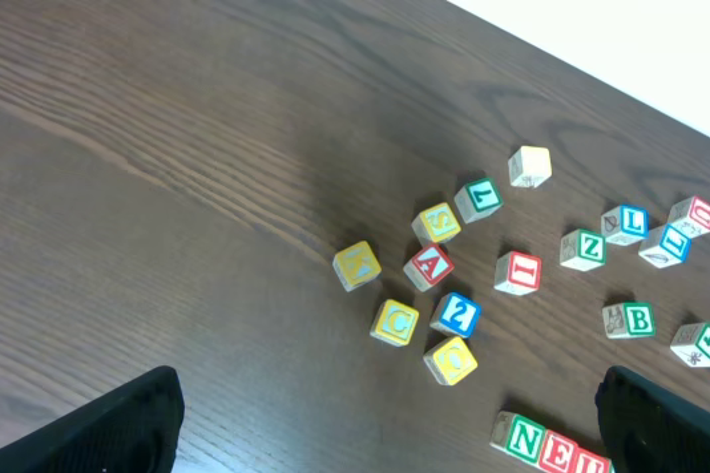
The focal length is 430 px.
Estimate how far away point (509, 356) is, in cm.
39.6
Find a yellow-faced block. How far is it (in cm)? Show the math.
Position in the image: (392, 327)
Edge pixels: (387, 342), (403, 304)
Size in pixels = √((403 − 387)² + (342 − 304)²) = 41 px
Physical size ≈ 3.3 cm
Distance from the camera = focal length × physical size ÷ size in pixels = 430 × 3.3 ÷ 41 = 34.6 cm
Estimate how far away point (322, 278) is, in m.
0.384
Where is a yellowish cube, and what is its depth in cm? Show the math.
Position in the image: (354, 263)
Edge pixels: (338, 274), (374, 257)
Size in pixels = √((374 − 338)² + (274 − 257)²) = 40 px
Physical size ≈ 3.3 cm
Distance from the camera = focal length × physical size ÷ size in pixels = 430 × 3.3 ÷ 40 = 35.5 cm
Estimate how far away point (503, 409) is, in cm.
38.1
